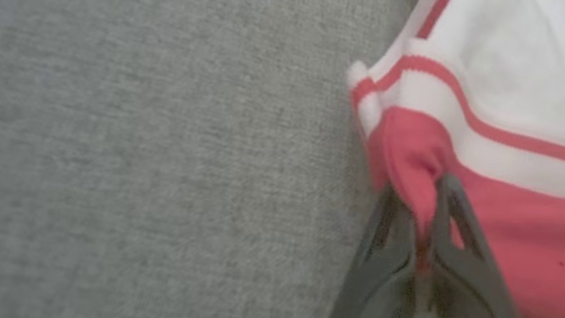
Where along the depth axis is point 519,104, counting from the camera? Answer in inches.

The depth is 5in.

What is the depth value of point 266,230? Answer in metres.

About 0.11m.

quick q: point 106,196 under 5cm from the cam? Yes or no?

No.

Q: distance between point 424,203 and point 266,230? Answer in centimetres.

My estimate is 4cm.

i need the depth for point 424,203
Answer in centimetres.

9cm from the camera.

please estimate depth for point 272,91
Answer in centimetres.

I'd estimate 12cm.

